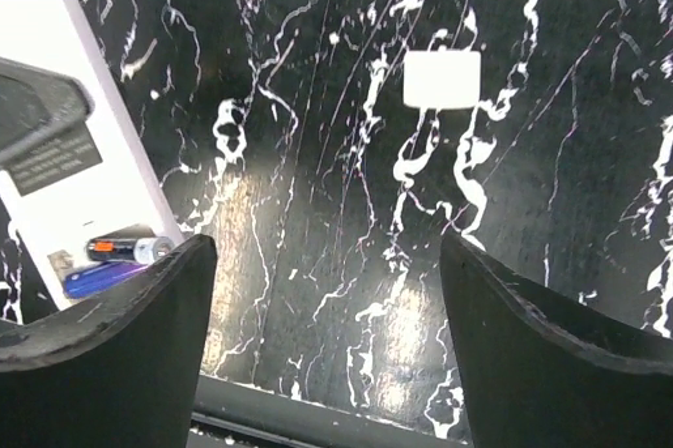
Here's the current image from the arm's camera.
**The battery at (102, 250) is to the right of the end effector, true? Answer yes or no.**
no

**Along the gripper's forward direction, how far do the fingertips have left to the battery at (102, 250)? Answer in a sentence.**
The forward offset of the battery at (102, 250) from the gripper's fingertips along the approach axis is 0.7 in.

